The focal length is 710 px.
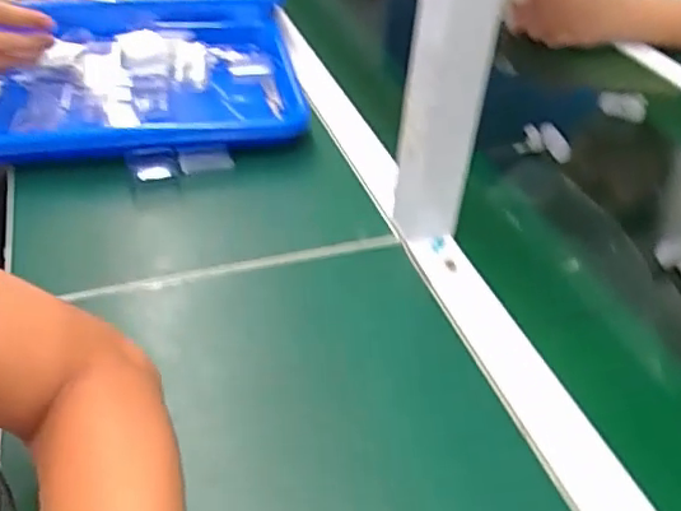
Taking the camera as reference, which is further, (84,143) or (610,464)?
(84,143)

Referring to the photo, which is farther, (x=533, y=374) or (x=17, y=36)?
(x=17, y=36)

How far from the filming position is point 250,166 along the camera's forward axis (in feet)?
2.046

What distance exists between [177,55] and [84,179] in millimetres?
188

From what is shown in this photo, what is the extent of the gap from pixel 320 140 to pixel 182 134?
0.404 ft

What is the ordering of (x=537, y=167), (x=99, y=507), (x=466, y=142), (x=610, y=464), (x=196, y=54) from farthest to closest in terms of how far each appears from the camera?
(x=537, y=167) → (x=196, y=54) → (x=466, y=142) → (x=610, y=464) → (x=99, y=507)

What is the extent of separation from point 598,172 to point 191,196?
0.849 m

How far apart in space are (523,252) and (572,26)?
1.869 ft

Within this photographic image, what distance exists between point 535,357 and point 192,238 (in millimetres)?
306

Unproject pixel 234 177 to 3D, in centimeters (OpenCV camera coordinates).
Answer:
(-9.2, -6.8, 61.3)

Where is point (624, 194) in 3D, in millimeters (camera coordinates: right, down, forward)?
(498, -109, 1256)

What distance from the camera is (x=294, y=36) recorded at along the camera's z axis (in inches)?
34.43

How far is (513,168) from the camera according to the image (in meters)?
1.229

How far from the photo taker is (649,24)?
3.070ft

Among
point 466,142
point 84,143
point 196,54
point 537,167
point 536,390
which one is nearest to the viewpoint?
point 536,390

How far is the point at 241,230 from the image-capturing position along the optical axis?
618 mm

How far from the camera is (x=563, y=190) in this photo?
3.857 feet

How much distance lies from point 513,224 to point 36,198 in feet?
3.197

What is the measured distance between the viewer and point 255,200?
61.9 centimetres

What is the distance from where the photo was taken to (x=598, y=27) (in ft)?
3.121

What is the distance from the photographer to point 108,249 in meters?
0.616

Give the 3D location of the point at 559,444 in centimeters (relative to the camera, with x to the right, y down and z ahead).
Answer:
(12.7, 10.9, 42.5)

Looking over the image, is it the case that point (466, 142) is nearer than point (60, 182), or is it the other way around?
point (466, 142)
